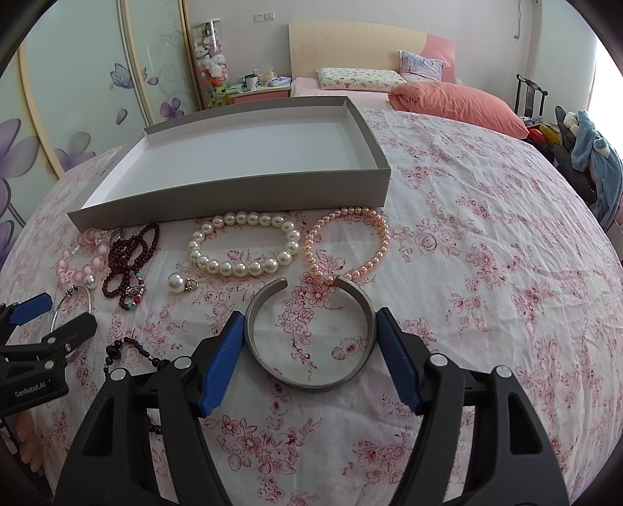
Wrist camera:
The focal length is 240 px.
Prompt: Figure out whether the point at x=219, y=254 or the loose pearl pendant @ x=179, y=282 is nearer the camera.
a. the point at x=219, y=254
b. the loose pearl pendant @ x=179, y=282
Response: b

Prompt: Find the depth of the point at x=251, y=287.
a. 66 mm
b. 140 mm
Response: b

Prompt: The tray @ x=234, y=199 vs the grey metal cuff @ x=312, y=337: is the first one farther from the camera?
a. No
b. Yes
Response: b

